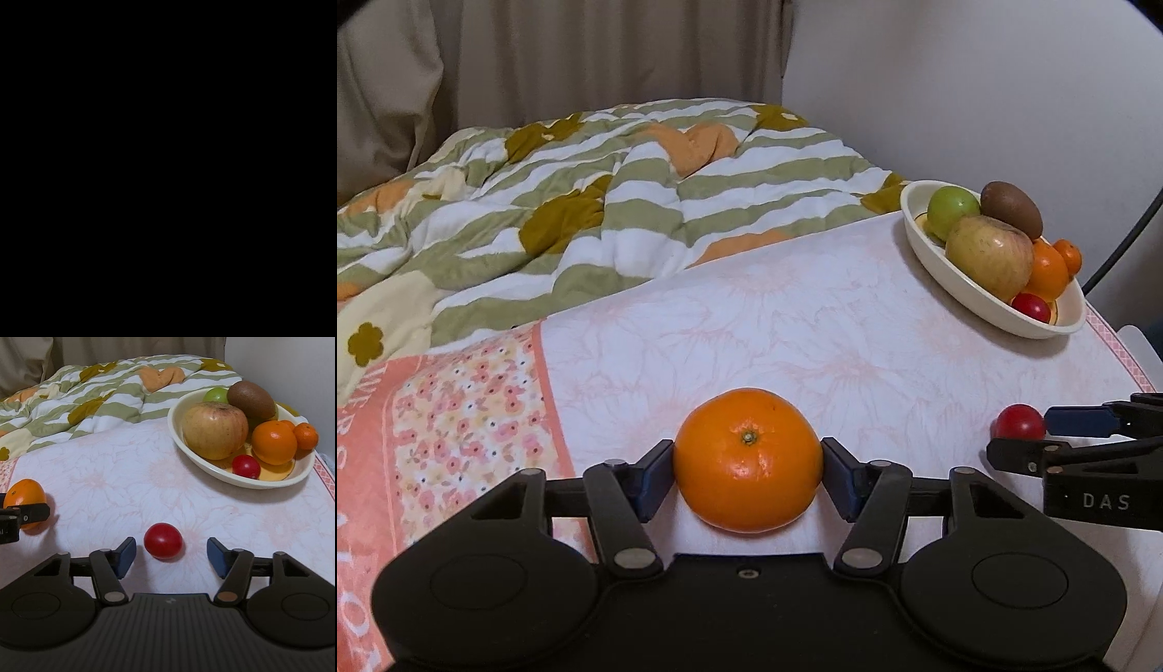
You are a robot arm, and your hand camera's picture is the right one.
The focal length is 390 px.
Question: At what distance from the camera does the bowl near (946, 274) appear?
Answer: 239 mm

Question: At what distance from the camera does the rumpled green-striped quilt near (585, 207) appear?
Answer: 531 mm

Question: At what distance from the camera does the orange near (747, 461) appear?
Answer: 125 mm

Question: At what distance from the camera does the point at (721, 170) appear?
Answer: 707 mm

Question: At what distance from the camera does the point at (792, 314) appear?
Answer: 229 mm

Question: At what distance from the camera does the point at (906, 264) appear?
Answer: 277 mm

